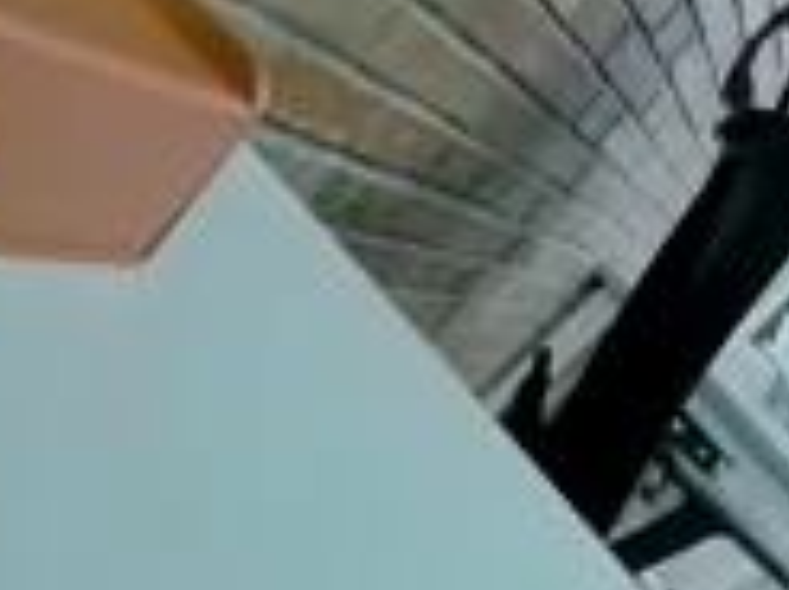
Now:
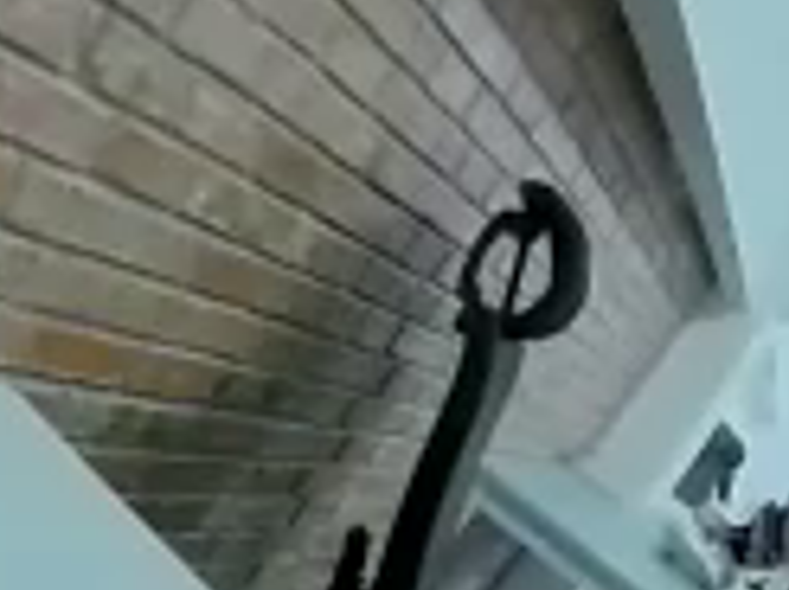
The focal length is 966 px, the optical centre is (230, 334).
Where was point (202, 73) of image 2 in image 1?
out of view
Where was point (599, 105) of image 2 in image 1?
out of view
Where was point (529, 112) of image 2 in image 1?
out of view
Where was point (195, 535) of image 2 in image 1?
hidden
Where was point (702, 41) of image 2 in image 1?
out of view
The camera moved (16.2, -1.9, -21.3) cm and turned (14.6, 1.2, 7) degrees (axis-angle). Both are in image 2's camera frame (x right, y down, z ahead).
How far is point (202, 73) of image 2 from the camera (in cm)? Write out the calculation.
Match in image 1: out of view, so can't triangulate
Depth by eye ≈ 75.2 cm
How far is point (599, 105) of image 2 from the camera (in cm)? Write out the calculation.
Match in image 1: out of view, so can't triangulate
Depth by eye ≈ 135.3 cm
